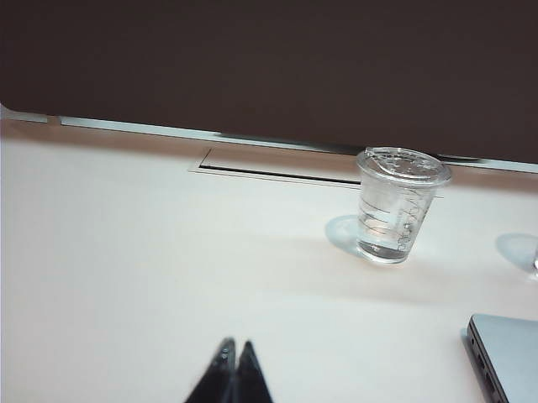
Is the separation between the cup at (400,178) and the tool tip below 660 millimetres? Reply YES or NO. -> YES
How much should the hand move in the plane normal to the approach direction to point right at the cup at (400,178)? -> right 127 millimetres, down 79 millimetres
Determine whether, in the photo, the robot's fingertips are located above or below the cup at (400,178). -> below
